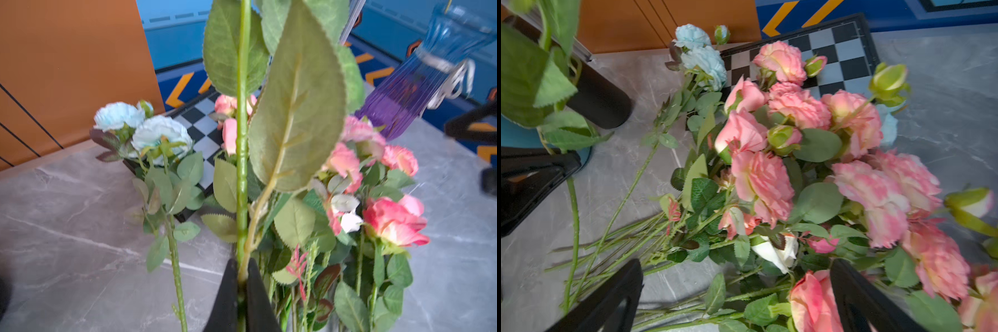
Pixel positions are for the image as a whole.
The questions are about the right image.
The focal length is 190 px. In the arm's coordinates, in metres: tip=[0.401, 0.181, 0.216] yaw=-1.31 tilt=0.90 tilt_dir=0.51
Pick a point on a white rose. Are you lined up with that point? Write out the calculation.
White rose: at (779, 253)
Going straight down, the gripper lands at: (773, 256)
Offset right in the image ≈ 0.007 m
Offset up in the image ≈ 0.003 m
Image right, in the arm's axes = (cos(yaw), sin(yaw)) = (cos(-1.31), sin(-1.31)) = (0.258, -0.966)
Image up, in the arm's axes = (-sin(yaw), cos(yaw)) = (0.966, 0.258)
Move = offset right × image right + offset up × image up = 0.007 × (0.258, -0.966) + 0.003 × (0.966, 0.258) = (0.005, -0.006) m
Target = tip + move = (0.401, 0.181) + (0.005, -0.006) = (0.406, 0.175) m
Distance to move = √(0.005² + (-0.006)²) = 0.008 m
Lined up (within 0.02 m)? 0.008 < 0.02, so yes
